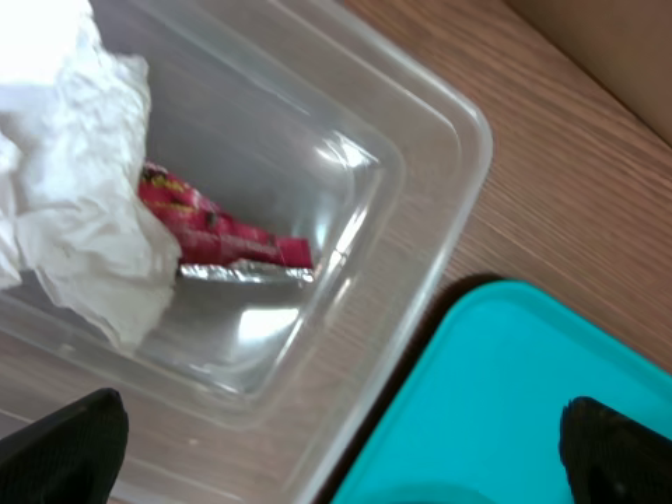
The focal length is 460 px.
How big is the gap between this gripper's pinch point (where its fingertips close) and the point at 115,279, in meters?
0.159

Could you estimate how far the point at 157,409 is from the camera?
0.259 m

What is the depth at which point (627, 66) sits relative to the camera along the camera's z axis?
27.4 cm

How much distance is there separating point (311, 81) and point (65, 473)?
228 millimetres

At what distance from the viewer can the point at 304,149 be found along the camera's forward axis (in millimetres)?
263

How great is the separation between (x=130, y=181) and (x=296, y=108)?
10.3 centimetres

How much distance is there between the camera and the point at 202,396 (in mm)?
263

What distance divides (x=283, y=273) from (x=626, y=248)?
0.824 ft

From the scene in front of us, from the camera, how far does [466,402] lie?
0.980 feet

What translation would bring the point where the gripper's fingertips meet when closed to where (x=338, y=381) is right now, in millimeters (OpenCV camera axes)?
(0, 46, 184)

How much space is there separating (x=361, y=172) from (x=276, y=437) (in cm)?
16.8

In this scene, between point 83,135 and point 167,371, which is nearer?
point 83,135

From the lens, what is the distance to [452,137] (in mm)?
180

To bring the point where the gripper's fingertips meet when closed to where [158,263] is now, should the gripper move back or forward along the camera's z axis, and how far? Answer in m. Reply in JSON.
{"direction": "forward", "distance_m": 0.121}

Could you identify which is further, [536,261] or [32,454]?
[536,261]

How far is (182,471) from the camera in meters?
0.266

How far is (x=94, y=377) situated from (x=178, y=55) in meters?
0.181

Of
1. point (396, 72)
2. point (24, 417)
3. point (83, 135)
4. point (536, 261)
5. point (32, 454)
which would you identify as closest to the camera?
point (32, 454)

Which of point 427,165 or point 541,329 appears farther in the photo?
point 541,329

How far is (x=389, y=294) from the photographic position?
282mm

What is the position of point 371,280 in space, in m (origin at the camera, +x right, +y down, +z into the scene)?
(0.022, 0.018, 0.278)

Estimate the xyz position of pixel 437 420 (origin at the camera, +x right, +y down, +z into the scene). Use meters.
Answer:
(0.067, 0.111, 0.295)

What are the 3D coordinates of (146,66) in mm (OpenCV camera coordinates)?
(-88, -86, 211)

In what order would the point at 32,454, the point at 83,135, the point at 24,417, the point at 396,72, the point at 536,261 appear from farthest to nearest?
1. the point at 536,261
2. the point at 24,417
3. the point at 83,135
4. the point at 396,72
5. the point at 32,454

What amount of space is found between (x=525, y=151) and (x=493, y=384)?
0.155 m

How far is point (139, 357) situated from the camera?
0.830 feet

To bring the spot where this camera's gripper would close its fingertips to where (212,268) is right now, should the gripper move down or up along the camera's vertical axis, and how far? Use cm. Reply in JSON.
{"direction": "up", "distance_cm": 2.6}
